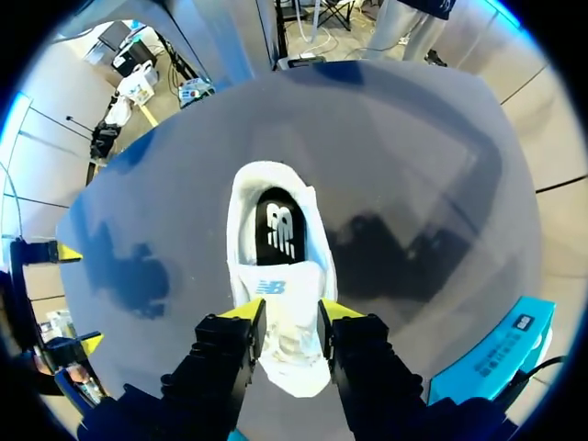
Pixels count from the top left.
the black insole at <277, 225> to the tongue at <273, 288> depth separation: 1.9 inches
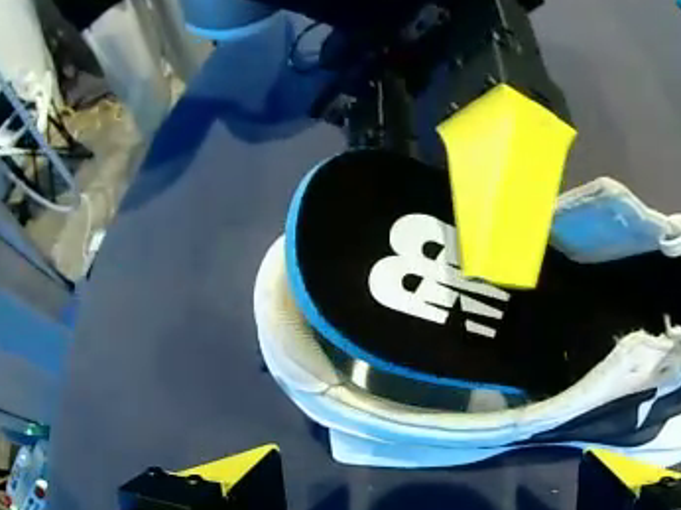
the spot at pixel <272, 223> to the spot at pixel <471, 79> depth separation: 7.8 inches
